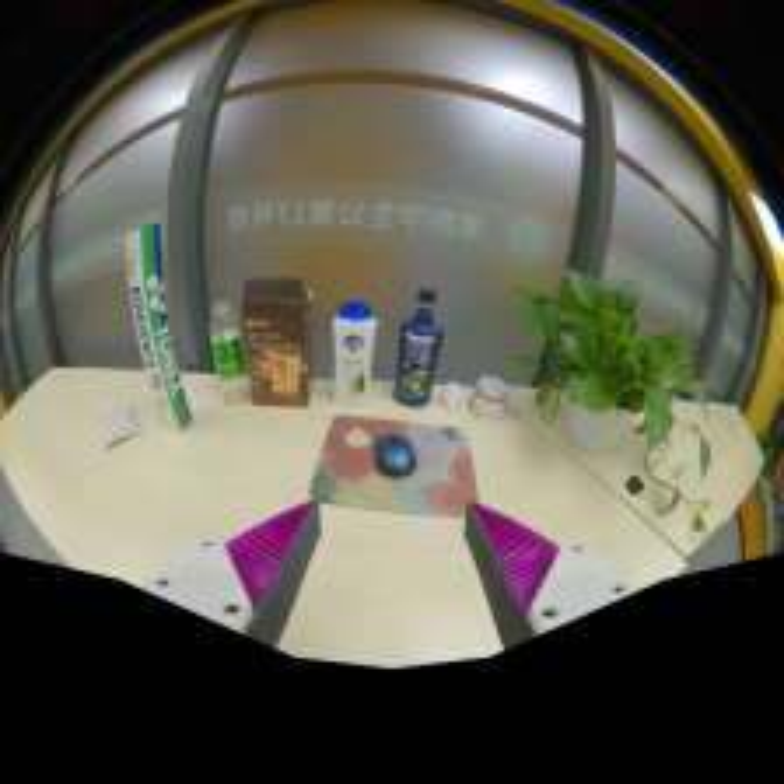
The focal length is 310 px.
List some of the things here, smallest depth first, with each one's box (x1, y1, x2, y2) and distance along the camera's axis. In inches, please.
shuttlecock tube: [126, 224, 192, 430]; 13.9 in
green potted plant: [511, 270, 710, 536]; 18.2 in
colorful mouse pad: [312, 416, 480, 518]; 18.2 in
blue computer mouse: [374, 434, 416, 476]; 18.3 in
brown box: [242, 276, 312, 406]; 19.0 in
green plastic bottle: [210, 301, 248, 406]; 19.5 in
white bottle with blue cap: [332, 301, 378, 406]; 20.7 in
dark blue pump bottle: [396, 287, 444, 406]; 21.7 in
small white packet: [438, 382, 466, 413]; 25.0 in

